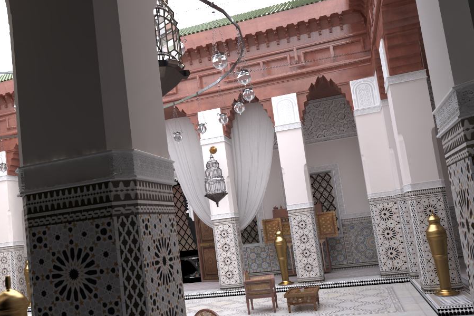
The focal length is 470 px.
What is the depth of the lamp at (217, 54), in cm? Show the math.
Edge pixels: (214, 11), (213, 66)
Actual span ≈ 28.1 cm
Apparent span = √((214 - 213)² + (66 - 11)²) = 55 px
Distance from the camera = focal length × actual span / apparent span = 470 × 28.1 / 55 = 240.1 cm
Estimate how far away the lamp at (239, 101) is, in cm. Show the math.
Edge pixels: (233, 71), (240, 114)
Actual span ≈ 31.3 cm
Apparent span = √((240 - 233)² + (114 - 71)²) = 44 px
Distance from the camera = focal length × actual span / apparent span = 470 × 31.3 / 44 = 334.3 cm
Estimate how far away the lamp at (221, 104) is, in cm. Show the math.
Edge pixels: (217, 84), (224, 125)
Actual span ≈ 32.7 cm
Apparent span = √((224 - 217)² + (125 - 84)²) = 42 px
Distance from the camera = focal length × actual span / apparent span = 470 × 32.7 / 42 = 365.9 cm
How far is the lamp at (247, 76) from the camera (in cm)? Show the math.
Edge pixels: (243, 52), (252, 100)
Actual span ≈ 31.8 cm
Apparent span = √((252 - 243)² + (100 - 52)²) = 49 px
Distance from the camera = focal length × actual span / apparent span = 470 × 31.8 / 49 = 305.0 cm
